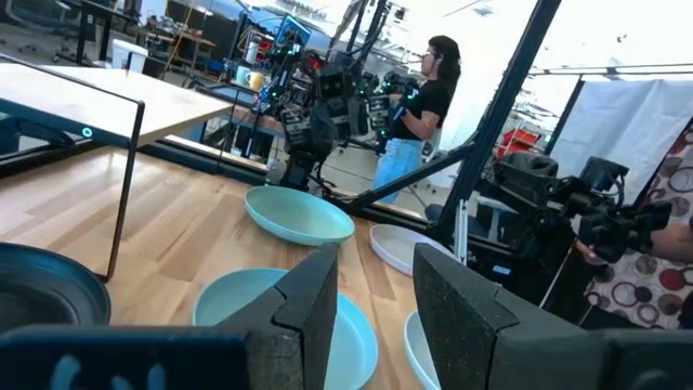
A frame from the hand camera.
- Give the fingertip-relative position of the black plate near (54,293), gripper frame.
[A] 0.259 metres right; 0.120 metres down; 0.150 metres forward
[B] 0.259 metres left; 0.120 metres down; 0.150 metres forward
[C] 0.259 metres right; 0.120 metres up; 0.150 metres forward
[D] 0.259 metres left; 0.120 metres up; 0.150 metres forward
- B
